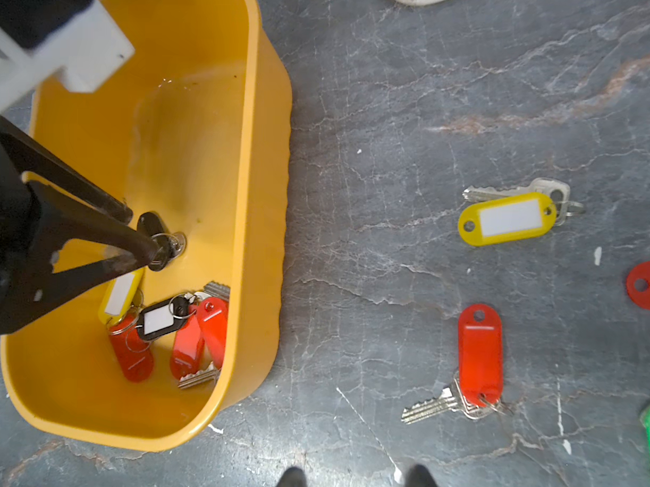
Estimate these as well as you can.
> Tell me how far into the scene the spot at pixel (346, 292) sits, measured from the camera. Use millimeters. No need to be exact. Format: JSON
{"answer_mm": 216}
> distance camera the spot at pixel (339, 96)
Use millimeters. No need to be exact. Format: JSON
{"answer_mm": 244}
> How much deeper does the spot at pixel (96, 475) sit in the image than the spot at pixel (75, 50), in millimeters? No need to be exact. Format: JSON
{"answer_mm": 117}
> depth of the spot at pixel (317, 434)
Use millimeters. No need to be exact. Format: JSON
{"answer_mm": 207}
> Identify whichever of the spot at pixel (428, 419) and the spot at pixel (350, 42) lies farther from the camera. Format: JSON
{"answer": "spot at pixel (350, 42)"}
